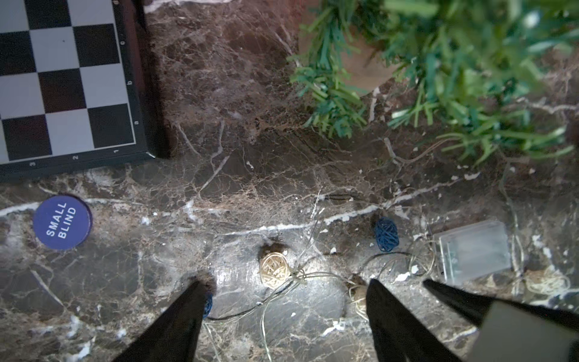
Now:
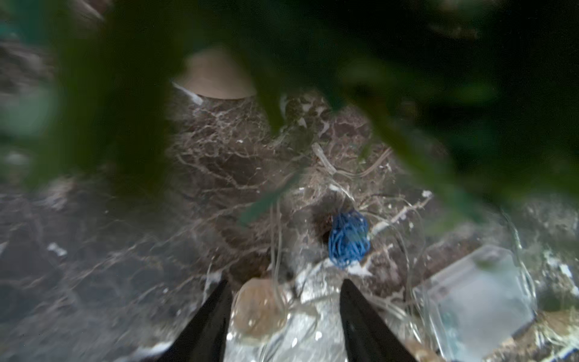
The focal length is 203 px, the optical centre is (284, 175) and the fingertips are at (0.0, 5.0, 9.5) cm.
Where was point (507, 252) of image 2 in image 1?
[501, 223]
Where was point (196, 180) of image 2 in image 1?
[319, 142]
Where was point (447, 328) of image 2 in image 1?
[451, 258]
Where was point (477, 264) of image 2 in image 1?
[479, 227]
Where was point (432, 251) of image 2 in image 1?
[451, 215]
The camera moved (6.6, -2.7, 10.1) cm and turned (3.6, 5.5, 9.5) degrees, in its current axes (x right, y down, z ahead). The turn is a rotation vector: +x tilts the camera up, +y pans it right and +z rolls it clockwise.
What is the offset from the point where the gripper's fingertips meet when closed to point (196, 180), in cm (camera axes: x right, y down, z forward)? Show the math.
Same point in image 1: (319, 142)
Lens distortion: small
Without the rotation = (319, 142) rotated by (-3.6, -5.5, -9.5) degrees = (294, 152)
Parallax in x = 294 - 196 = 98 px
Pixels from centre = 294 - 284 = 10 px
Depth = (focal length · move right - pixels from centre · move ahead) / parallax = (203 · 6.6 - 10 · 10.1) / 98 = (1339.8 - 101) / 98 = 1238.8 / 98 = 12.6 cm
Right of the camera = (x - centre x) · depth / focal length = (196 - 284) · 12.6 / 203 = -5.5 cm
Down from the camera = (y - centre y) · depth / focal length = (180 - 175) · 12.6 / 203 = 0.3 cm
From the fingertips = (right, down, depth) - fingertips = (-5.5, 0.3, 12.6) - (0.0, 5.0, 9.5) = (-5.5, -4.7, 3.1) cm
Is that point where the fingertips would close? no
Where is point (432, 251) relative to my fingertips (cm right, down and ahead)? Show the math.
Same point in image 1: (451, 215)
Lens distortion: small
Without the rotation = (451, 215) rotated by (-3.6, -5.5, -9.5) degrees = (427, 200)
Parallax in y = 200 - 251 = -51 px
Pixels from centre = 200 - 175 = 25 px
Depth = (focal length · move down - pixels from centre · move ahead) / parallax = (203 · (-2.7) - 25 · 10.1) / (-51) = (-548.1 - 252.5) / (-51) = -800.6 / (-51) = 15.7 cm
Right of the camera ≈ 11.5 cm
Down from the camera ≈ 5.5 cm
From the fingertips = (right, down, depth) - fingertips = (11.5, 5.5, 15.7) - (0.0, 5.0, 9.5) = (11.5, 0.5, 6.2) cm
Is that point where the fingertips would close? no
